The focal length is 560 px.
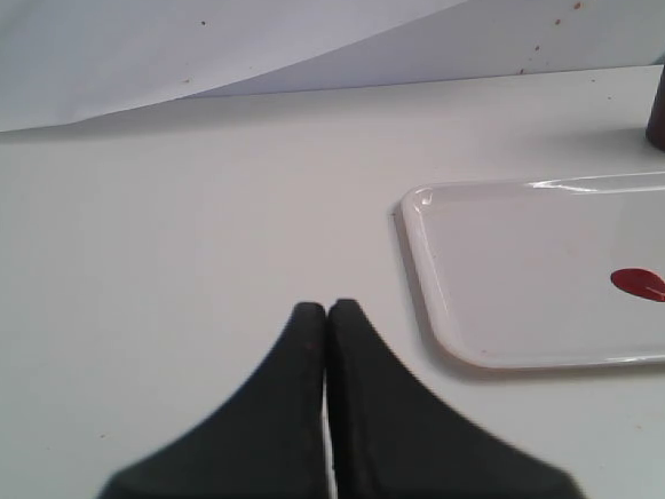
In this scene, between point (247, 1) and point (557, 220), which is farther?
point (247, 1)

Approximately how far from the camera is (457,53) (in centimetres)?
65.8

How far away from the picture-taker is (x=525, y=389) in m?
0.323

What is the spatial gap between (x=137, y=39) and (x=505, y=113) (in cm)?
39.6

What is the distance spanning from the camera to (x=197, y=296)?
40.0 cm

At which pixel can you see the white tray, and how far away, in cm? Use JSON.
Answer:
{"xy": [506, 252], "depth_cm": 41.7}

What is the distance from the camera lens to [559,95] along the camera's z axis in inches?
24.72

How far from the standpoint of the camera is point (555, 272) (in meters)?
0.397

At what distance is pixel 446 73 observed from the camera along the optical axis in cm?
67.4

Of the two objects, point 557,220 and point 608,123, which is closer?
point 557,220

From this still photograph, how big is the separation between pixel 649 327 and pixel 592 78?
1.337 feet

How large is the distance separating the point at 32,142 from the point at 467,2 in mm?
505

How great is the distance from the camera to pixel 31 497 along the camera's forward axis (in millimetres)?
291

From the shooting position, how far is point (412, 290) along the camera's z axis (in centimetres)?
39.3

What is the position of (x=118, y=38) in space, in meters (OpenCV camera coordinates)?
(-0.224, -0.221, 0.578)

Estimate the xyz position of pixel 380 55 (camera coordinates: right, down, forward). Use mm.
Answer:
(57, -229, 654)

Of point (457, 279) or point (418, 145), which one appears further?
point (418, 145)

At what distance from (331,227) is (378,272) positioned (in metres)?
0.068
